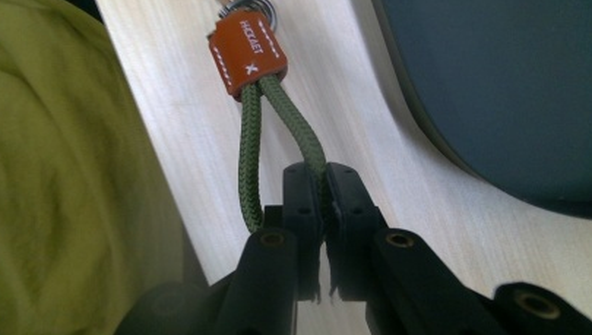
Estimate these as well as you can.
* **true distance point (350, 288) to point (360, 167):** 0.083 metres
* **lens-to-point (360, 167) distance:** 0.156 metres
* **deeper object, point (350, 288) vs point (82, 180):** Point (82, 180)
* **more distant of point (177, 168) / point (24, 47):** Point (24, 47)
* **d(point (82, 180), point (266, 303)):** 0.220 metres
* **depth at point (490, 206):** 0.149 metres
